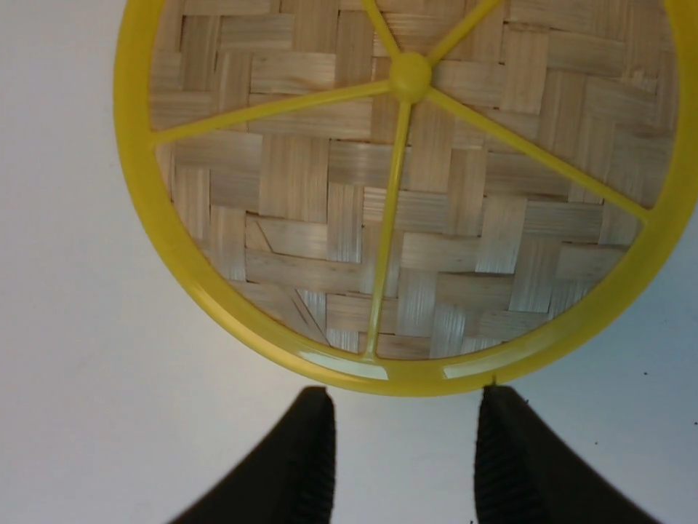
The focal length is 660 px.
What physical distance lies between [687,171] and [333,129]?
0.424 ft

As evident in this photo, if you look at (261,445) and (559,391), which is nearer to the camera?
(261,445)

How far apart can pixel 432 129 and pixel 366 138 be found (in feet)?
0.075

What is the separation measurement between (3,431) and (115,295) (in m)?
0.072

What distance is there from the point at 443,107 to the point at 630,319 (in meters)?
0.113

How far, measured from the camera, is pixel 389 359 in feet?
0.799

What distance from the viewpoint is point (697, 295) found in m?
0.251

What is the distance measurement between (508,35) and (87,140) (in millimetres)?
166

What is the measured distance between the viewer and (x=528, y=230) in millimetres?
231

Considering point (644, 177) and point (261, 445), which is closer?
point (261, 445)

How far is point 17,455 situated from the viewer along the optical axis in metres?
0.276

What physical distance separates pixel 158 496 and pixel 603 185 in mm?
212

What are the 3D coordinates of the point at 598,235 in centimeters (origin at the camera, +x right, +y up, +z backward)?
(9.0, 1.0, -23.3)

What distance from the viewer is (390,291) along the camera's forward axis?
23.7cm

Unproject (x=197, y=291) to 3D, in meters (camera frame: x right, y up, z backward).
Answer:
(-0.057, -0.011, -0.251)

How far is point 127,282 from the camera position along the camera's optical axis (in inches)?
10.61

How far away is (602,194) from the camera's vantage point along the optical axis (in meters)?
0.231

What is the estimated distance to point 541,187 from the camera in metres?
0.229

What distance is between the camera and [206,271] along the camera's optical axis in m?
0.250

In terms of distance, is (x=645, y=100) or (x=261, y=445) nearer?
(x=261, y=445)

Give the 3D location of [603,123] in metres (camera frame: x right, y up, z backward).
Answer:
(0.090, 0.049, -0.229)
